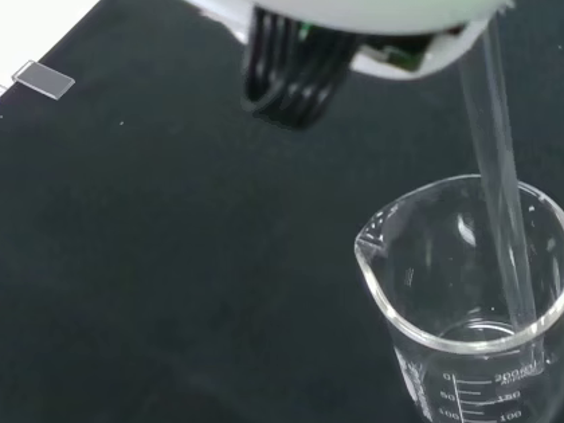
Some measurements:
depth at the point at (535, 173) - 40.8 centimetres
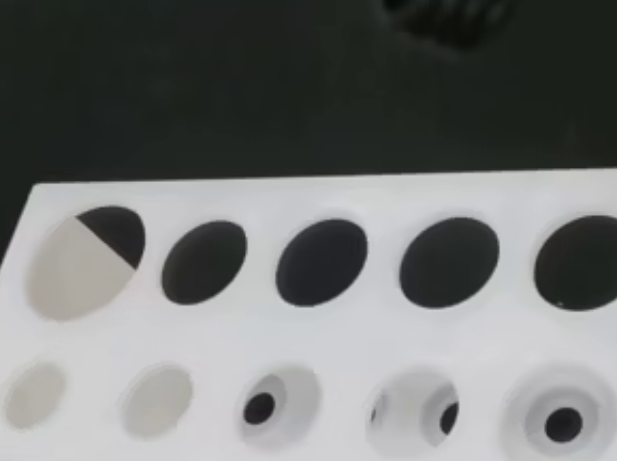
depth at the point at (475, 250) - 31.8 centimetres
